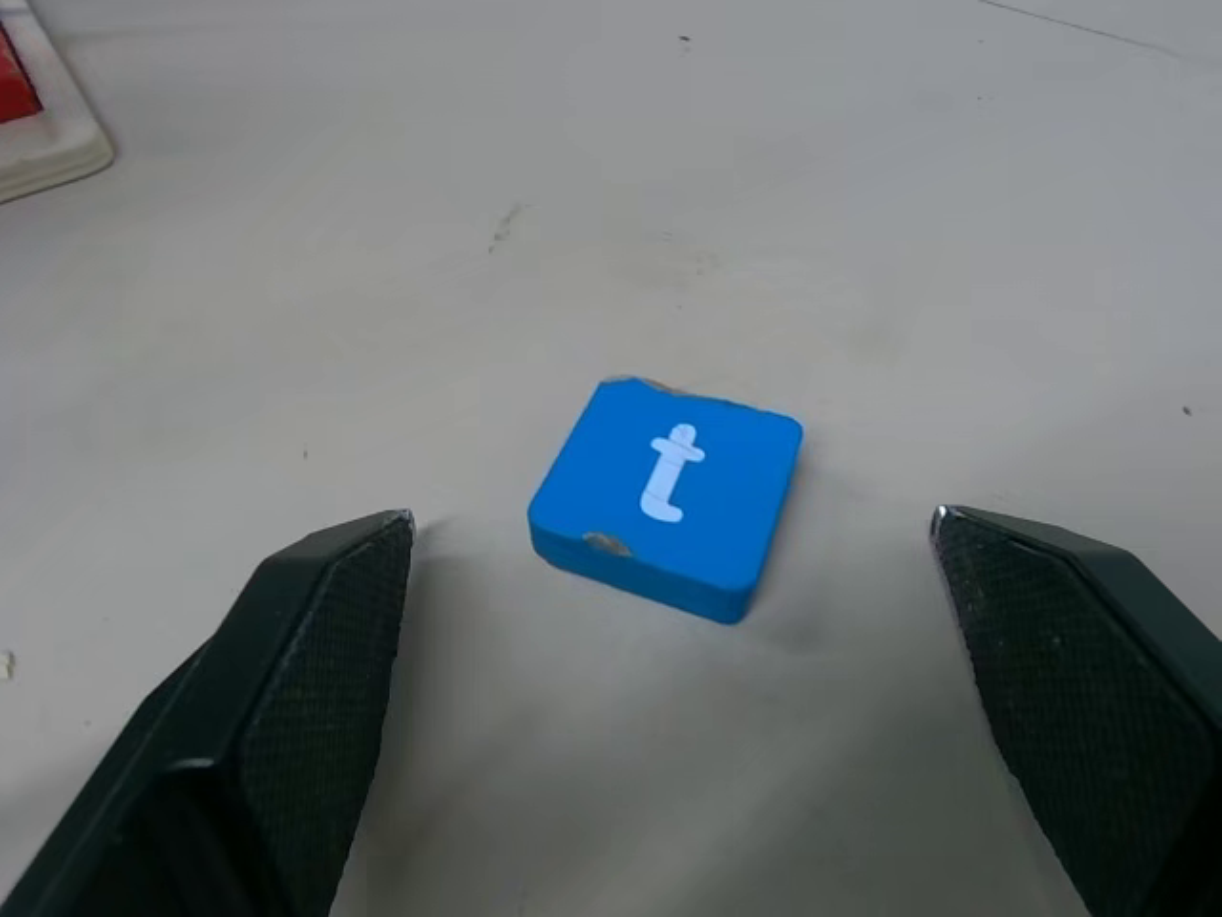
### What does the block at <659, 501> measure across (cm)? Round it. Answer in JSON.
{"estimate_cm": 3}

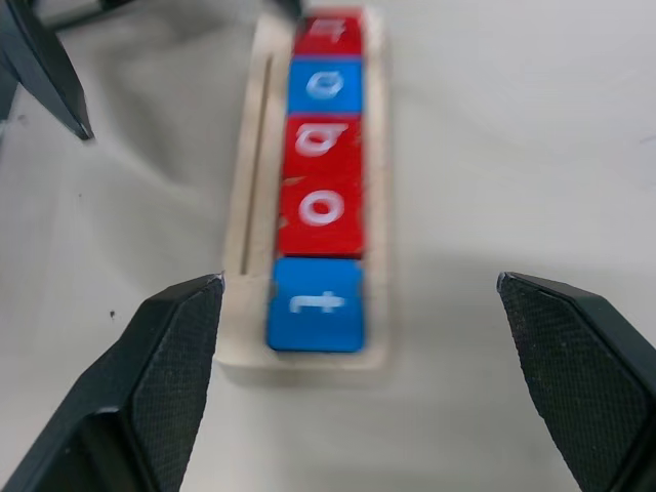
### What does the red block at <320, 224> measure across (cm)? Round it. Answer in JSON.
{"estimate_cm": 3}

